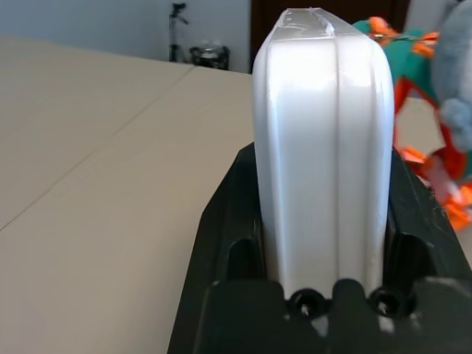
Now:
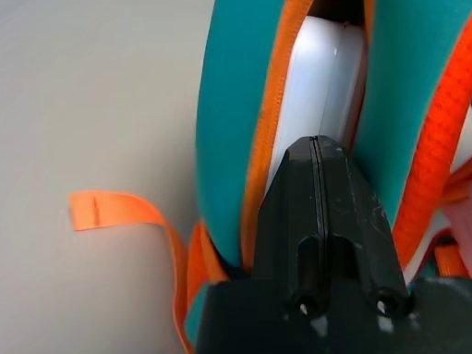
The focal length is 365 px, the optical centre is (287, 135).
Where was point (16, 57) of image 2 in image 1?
[163, 132]
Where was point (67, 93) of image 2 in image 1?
[198, 152]
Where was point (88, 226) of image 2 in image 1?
hidden
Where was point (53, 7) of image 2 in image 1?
[177, 99]
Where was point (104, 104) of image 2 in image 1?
[221, 158]
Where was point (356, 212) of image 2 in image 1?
on the gripper
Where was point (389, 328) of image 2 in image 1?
on the gripper
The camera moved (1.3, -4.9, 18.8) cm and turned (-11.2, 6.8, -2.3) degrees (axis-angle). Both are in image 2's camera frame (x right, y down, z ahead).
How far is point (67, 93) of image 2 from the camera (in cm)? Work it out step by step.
Same point in image 1: (198, 152)
Lens distortion: small
Corrected for the turn = (198, 152) rotated by (11.2, -6.8, 2.3) degrees = (150, 75)
Parallax in x = 150 - 67 = 83 px
Pixels from centre = 150 - 287 = -137 px
Depth = (focal length · move right - pixels from centre · move ahead) / parallax = (365 · 1.3 - (-137) · 18.8) / 83 = (474.5 - (-2575.6)) / 83 = 3050.1 / 83 = 36.7 cm
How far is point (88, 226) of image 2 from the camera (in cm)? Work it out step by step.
Same point in image 1: hidden, so can't triangulate
Estimated depth ≈ 26.0 cm
